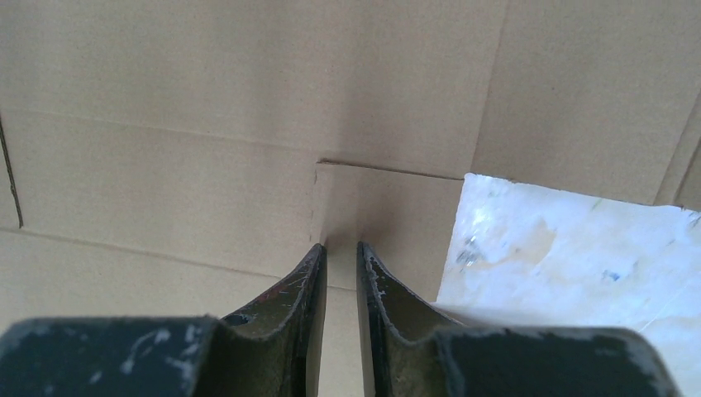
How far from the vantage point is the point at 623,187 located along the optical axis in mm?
130

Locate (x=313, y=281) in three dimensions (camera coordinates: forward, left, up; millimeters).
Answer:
(103, 11, -23)

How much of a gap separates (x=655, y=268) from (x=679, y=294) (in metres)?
0.016

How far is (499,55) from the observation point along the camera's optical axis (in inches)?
4.82

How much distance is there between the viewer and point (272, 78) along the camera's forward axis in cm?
13.4

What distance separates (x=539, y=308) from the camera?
150 mm

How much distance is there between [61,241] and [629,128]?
245 mm

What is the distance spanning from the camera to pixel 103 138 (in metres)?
0.150

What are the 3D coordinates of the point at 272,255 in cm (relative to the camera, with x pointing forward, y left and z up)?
(15.7, 3.4, -2.4)

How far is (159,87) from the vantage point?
0.141 metres

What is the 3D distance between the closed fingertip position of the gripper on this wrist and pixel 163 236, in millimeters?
82

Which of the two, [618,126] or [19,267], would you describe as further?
[19,267]

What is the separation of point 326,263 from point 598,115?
112mm

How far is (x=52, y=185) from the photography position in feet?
0.526

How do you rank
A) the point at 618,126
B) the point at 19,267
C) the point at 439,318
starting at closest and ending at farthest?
the point at 439,318 → the point at 618,126 → the point at 19,267

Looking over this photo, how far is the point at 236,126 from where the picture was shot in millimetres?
141

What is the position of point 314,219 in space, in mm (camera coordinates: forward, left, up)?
(149, 15, -8)

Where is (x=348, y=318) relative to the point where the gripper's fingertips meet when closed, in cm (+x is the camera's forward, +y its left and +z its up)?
(1.4, -0.3, -3.3)

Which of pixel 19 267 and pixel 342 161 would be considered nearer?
pixel 342 161

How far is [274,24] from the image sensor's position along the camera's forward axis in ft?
0.421

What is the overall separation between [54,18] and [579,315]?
0.798 ft

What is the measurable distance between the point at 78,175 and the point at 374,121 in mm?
133

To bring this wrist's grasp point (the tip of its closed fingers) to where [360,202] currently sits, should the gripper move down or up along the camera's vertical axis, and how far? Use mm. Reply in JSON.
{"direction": "up", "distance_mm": 20}

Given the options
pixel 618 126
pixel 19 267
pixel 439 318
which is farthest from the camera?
pixel 19 267

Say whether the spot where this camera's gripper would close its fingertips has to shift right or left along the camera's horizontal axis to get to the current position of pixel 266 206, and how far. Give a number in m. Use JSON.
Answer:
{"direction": "left", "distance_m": 0.031}

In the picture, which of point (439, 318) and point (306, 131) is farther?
point (306, 131)

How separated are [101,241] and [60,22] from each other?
0.305 feet
